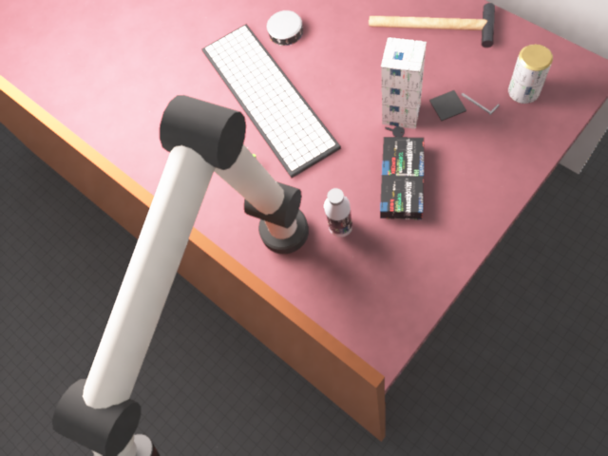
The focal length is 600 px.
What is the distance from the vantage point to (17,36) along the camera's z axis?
1.581m

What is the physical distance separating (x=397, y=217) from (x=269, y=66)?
19.25 inches

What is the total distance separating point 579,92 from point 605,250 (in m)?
0.933

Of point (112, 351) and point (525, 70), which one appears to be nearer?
point (112, 351)

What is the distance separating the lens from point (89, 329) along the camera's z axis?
216.6 centimetres

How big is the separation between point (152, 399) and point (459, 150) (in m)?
1.361

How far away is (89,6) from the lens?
1592 millimetres

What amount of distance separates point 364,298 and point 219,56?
69.8 centimetres

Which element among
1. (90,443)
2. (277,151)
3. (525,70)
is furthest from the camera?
(277,151)

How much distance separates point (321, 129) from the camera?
133.0cm

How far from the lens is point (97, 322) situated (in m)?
2.172

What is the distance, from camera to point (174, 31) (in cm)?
151.9

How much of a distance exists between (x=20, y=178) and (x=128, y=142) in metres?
1.307

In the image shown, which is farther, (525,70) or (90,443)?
(525,70)

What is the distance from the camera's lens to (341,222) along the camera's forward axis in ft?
3.853

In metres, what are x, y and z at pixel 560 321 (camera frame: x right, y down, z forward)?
(0.844, 0.309, 1.970)

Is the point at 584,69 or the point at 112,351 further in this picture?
the point at 584,69

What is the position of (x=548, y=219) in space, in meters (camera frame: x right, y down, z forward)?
(0.865, -0.029, 2.112)

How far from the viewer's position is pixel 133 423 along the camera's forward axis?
2.697 feet

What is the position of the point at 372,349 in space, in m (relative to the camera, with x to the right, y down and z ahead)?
(0.132, 0.232, 1.142)

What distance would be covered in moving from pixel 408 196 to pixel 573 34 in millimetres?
869

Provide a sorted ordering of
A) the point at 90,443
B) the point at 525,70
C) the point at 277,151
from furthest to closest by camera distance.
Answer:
the point at 277,151
the point at 525,70
the point at 90,443

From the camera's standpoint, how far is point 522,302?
6.593 ft
